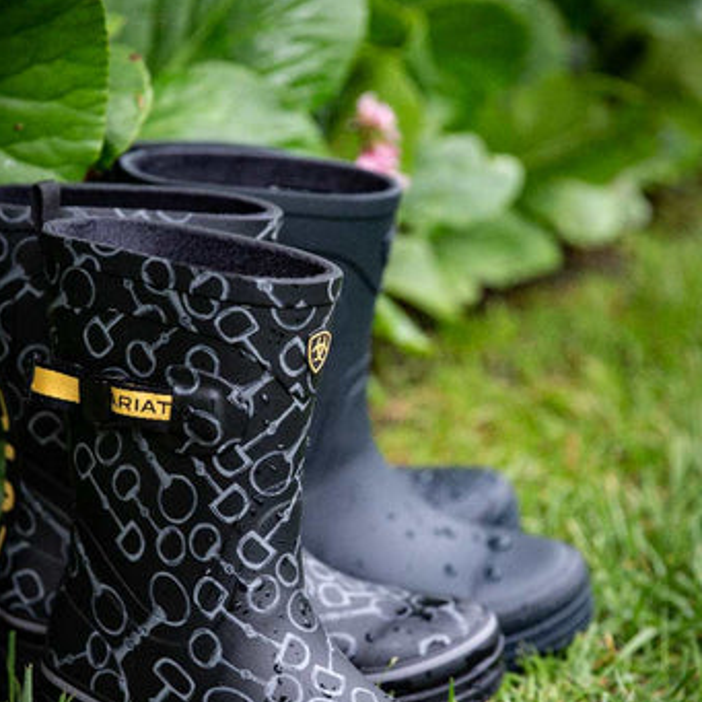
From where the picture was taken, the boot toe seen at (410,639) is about 874 millimetres away.
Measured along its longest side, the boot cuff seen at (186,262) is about 130 millimetres.
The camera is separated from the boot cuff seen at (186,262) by 793 millimetres.
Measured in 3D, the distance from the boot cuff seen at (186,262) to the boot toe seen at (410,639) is 222 millimetres.
